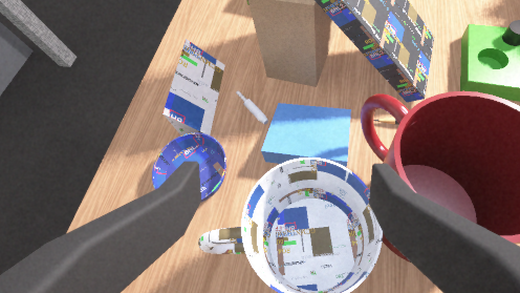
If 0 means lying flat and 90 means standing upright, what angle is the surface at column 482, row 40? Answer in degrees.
0°.
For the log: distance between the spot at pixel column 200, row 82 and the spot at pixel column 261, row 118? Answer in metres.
0.076 m.
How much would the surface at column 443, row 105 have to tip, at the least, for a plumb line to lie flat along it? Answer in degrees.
0°.
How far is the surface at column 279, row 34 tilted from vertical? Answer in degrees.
0°.
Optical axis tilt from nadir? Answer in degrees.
27°.
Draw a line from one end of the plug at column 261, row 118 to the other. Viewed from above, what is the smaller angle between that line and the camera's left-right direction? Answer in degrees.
53°.
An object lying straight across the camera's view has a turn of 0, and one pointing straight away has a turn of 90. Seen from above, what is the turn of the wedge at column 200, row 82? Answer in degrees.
83°.
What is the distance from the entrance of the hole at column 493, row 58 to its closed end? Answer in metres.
0.012 m.
